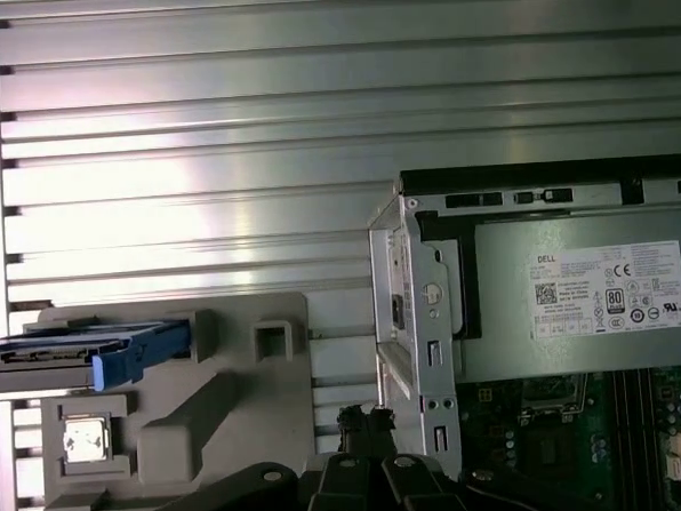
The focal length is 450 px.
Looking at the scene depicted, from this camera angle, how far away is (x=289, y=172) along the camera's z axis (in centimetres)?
37.8

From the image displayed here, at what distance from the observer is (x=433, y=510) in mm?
90

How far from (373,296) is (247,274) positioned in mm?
105

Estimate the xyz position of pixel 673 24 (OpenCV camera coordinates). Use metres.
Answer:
(0.289, -0.200, 0.391)

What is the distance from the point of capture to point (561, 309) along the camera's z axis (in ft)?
0.72

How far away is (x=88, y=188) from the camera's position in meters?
0.37

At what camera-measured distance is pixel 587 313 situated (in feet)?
0.72

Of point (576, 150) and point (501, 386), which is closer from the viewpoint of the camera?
point (501, 386)

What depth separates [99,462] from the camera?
0.35 m

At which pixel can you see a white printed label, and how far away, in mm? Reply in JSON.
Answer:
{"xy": [613, 290], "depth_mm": 220}

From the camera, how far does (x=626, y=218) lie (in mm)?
221

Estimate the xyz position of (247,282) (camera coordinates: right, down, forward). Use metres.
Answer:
(-0.077, 0.023, 0.373)

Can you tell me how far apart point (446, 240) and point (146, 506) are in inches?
12.54

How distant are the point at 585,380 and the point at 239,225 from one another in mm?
300

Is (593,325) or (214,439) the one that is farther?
(214,439)

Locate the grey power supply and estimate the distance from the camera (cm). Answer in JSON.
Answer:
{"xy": [505, 336], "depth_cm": 21.8}

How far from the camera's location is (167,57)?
38.0 cm

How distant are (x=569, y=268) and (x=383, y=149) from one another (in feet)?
0.66

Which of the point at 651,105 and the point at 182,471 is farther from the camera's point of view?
the point at 651,105
